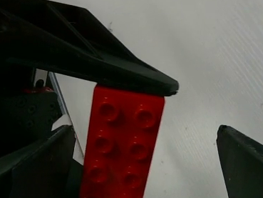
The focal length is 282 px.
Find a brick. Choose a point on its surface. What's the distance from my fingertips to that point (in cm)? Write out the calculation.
Where the fingertips would meet: pixel (144, 131), depth ≈ 14.9 cm
Brick: pixel (122, 150), depth ≈ 12.9 cm
Forward = object depth - fingertip depth = 12.9 - 14.9 = -2.0 cm
Right of the fingertips ≈ -1.0 cm
Down from the fingertips ≈ 0.6 cm
Straight-line distance = sqrt(forward^2 + right^2 + down^2) = sqrt((-2.0)^2 + (-1.0)^2 + 0.6^2) = 2.3 cm
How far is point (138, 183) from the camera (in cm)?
13.3
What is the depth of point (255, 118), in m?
0.298
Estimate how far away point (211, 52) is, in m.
0.335
